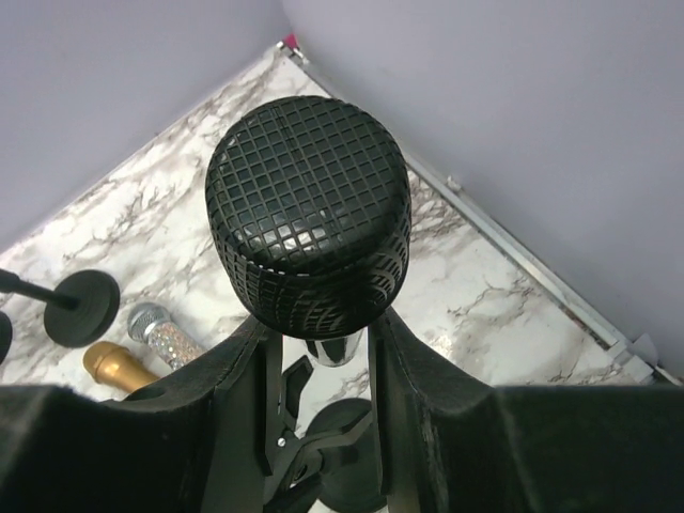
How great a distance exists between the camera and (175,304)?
54.8 centimetres

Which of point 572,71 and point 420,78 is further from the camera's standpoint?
point 420,78

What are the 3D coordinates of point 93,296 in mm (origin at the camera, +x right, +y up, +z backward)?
(-340, -51, -562)

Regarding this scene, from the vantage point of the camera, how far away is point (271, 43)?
695 millimetres

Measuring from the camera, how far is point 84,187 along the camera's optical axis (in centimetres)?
66.8

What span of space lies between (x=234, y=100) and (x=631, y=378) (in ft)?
2.098

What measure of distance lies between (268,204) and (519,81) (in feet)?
1.076

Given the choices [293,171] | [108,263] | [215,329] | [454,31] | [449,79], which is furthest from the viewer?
[108,263]

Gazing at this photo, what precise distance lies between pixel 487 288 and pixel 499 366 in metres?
0.085

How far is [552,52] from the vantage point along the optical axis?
0.963 feet

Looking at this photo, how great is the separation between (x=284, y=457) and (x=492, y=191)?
1.274 feet

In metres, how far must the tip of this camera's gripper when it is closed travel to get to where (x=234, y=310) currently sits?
0.401

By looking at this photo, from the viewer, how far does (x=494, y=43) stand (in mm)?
333

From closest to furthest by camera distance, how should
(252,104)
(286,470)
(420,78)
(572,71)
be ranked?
(286,470) < (572,71) < (420,78) < (252,104)

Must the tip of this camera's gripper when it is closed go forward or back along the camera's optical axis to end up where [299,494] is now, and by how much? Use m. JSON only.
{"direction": "forward", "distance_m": 0.094}

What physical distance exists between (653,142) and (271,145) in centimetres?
29.3

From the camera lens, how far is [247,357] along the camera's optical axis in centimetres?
9.3

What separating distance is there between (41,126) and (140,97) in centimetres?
13.8

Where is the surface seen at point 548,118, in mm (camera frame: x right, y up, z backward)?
(166, 115, -339)

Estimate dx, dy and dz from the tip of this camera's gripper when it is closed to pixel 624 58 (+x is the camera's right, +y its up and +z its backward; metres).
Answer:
(0.177, 0.142, -0.104)

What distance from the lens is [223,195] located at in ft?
0.283

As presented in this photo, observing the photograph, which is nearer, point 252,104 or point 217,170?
point 217,170

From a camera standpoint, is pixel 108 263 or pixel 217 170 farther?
pixel 108 263

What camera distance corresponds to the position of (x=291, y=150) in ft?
0.290

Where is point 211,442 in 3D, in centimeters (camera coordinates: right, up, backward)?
(-2.1, -2.9, -6.6)

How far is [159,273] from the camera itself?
572mm

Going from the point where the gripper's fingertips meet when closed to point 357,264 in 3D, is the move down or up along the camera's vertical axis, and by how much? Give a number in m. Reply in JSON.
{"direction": "up", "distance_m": 0.019}
